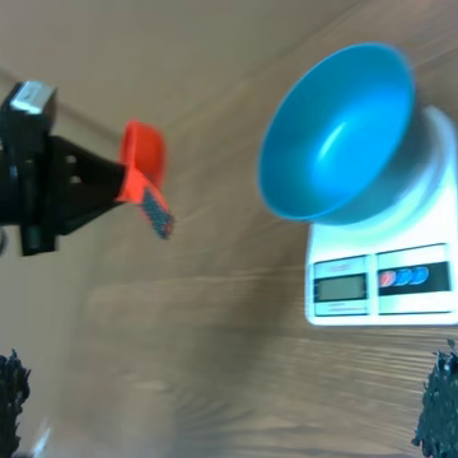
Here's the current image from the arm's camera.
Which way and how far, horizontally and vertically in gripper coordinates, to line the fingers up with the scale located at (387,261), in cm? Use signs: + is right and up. (13.7, -10.7)
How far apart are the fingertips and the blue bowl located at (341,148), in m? 0.374
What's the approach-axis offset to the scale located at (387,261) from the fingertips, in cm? 24.8
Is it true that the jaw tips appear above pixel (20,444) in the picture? yes
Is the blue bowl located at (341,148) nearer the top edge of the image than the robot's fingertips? yes
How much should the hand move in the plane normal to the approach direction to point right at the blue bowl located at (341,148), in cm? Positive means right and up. (11.4, -3.3)
